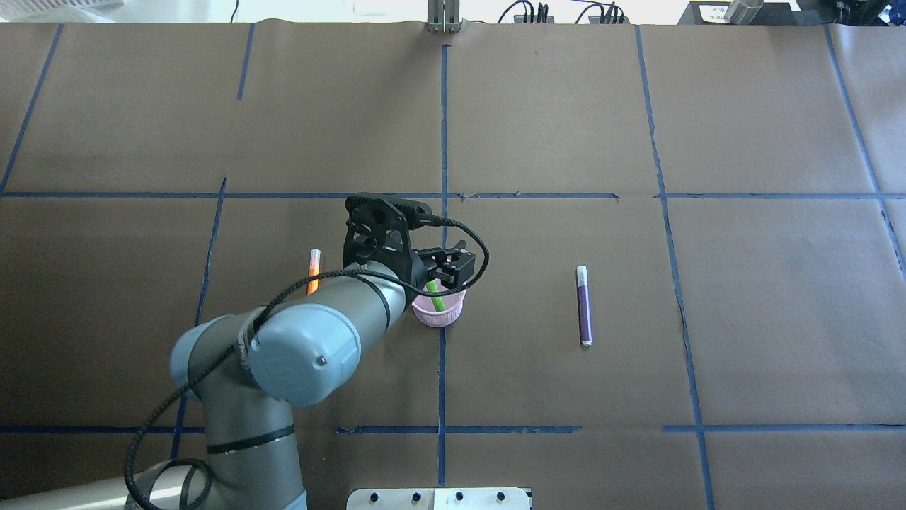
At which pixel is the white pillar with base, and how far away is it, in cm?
(359, 498), 71.0 cm
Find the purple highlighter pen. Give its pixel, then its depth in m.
(582, 275), 0.842 m
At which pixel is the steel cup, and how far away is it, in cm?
(739, 12), 107.0 cm
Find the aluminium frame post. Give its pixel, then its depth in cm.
(443, 15), 99.2 cm
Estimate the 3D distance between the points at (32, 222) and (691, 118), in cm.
122.2
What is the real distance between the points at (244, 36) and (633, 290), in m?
0.917
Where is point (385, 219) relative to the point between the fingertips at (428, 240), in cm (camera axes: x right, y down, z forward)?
-3.3, -1.5, -18.1
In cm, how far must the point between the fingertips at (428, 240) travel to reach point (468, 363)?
23.4
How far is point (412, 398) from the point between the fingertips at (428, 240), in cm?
26.4
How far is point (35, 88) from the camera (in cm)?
97.3
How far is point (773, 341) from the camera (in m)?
0.810
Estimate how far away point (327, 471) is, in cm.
73.5
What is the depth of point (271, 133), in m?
0.939
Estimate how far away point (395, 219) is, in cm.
48.3
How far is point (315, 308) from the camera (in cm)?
39.7
